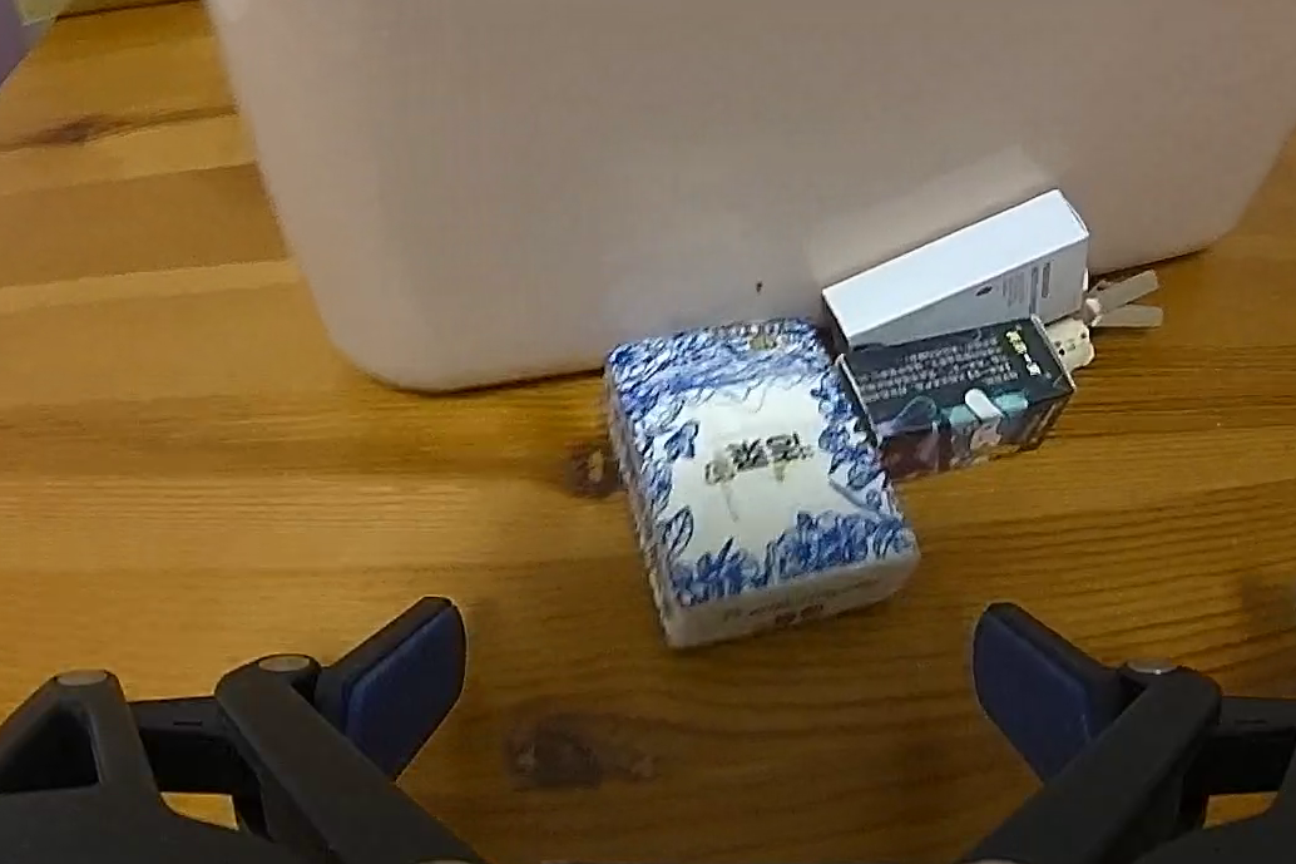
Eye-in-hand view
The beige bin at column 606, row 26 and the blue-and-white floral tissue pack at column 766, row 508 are 8.9 cm apart.
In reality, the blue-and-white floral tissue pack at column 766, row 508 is 4.9 cm wide.
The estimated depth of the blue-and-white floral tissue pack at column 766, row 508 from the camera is 17.2 cm.
